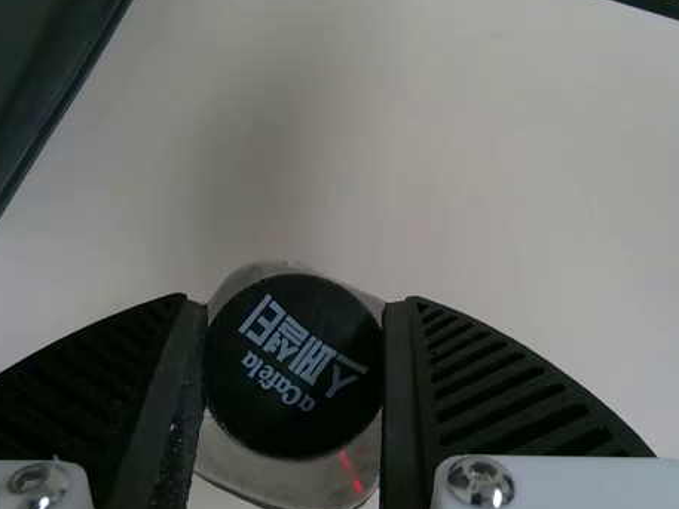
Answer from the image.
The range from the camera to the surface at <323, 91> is 12.7 inches.
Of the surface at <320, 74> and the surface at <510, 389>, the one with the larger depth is the surface at <320, 74>.
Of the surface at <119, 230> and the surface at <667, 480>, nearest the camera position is the surface at <667, 480>.
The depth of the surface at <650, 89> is 12.9 inches.
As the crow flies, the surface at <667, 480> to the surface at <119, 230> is 10.9 inches.
